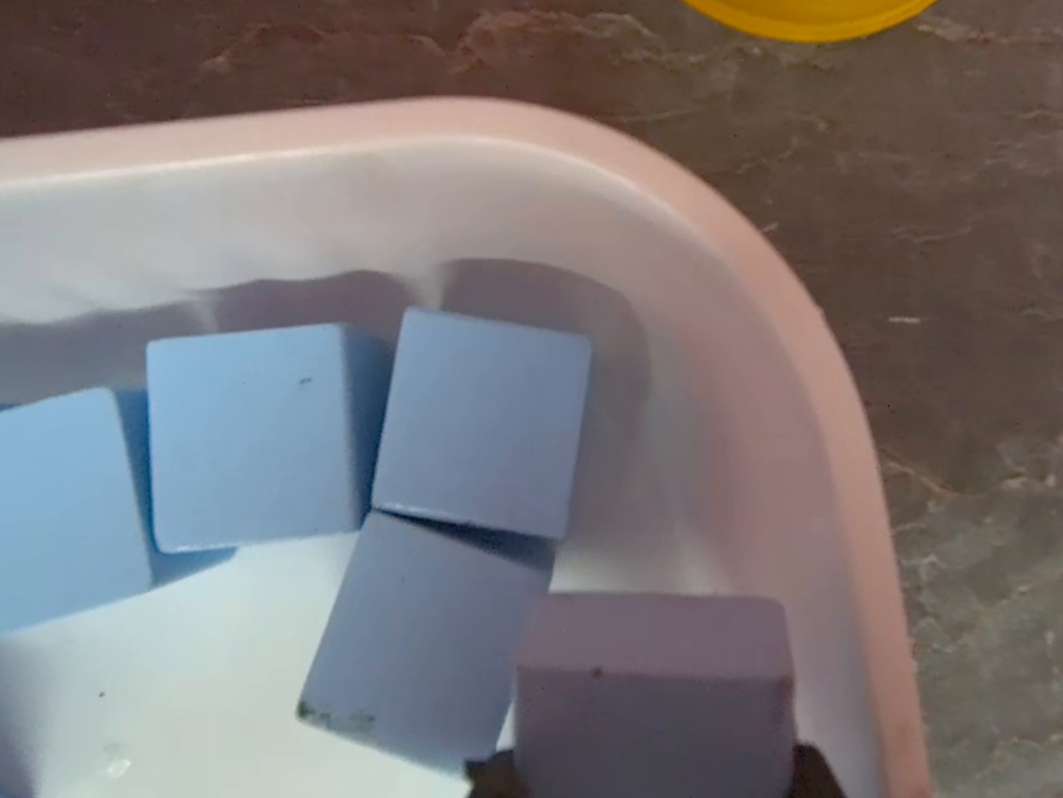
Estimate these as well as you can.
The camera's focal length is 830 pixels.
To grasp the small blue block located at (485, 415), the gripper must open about 1.2 inches.
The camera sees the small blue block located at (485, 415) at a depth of 5.0 inches.
